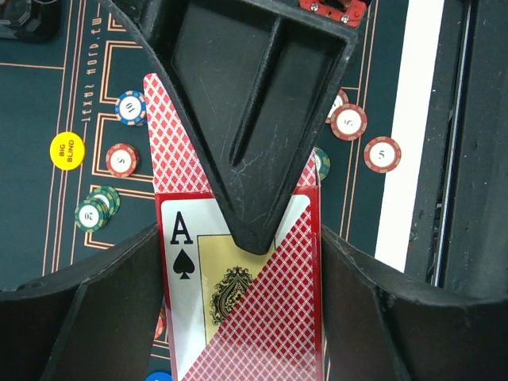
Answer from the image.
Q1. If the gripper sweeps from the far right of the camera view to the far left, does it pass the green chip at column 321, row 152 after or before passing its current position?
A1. before

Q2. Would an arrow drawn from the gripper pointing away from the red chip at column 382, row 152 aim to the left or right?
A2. left

